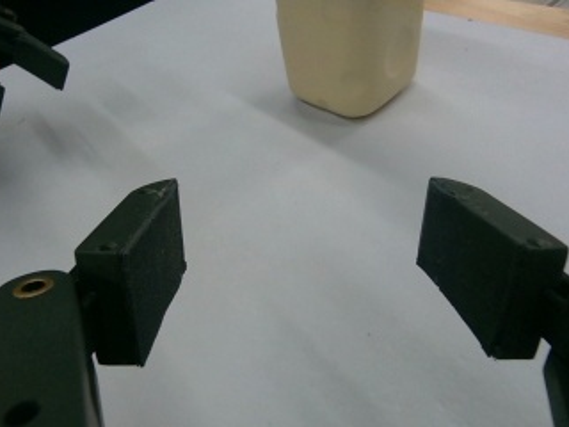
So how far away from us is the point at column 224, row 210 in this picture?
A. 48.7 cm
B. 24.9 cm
B.
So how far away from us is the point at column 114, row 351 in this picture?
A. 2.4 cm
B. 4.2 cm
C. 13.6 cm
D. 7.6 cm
D.
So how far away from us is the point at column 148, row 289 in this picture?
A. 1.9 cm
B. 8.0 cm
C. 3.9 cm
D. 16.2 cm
B.
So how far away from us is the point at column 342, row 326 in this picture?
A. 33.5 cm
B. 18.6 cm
B.
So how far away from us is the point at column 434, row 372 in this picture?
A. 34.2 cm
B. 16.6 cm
B.
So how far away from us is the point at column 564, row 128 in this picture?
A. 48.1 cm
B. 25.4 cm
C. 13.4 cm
B.
